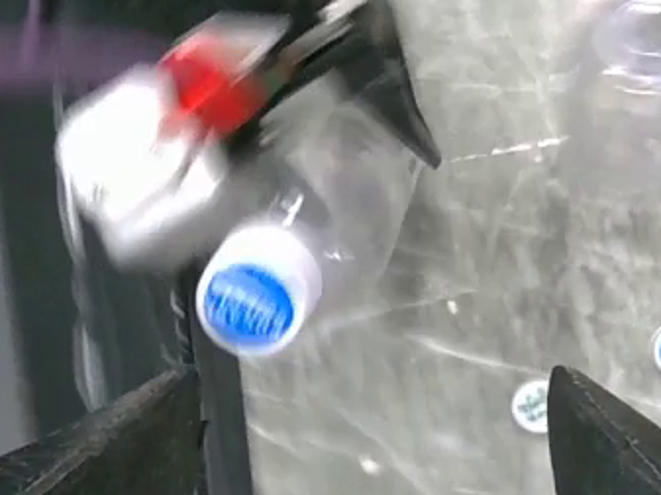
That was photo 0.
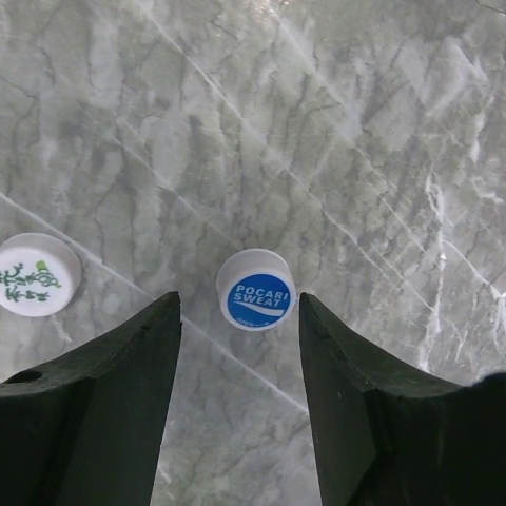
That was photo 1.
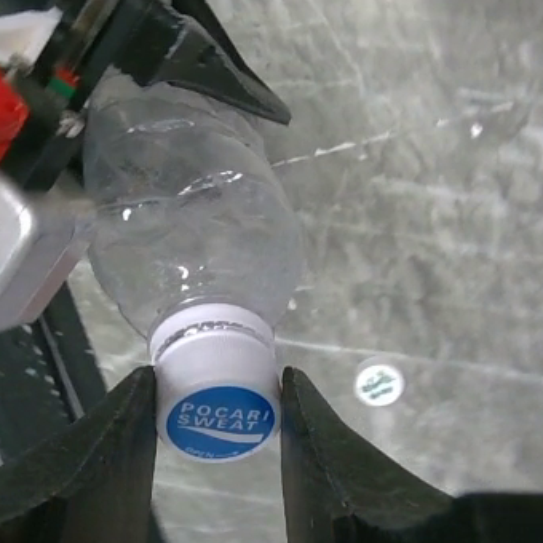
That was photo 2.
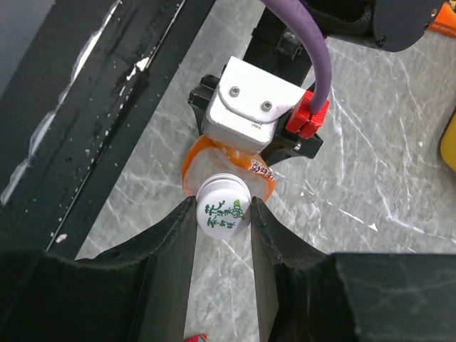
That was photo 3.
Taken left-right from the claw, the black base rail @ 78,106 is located 7.3 in left.
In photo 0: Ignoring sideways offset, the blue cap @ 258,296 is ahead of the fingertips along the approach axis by 1.8 in.
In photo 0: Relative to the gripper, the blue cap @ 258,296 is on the left.
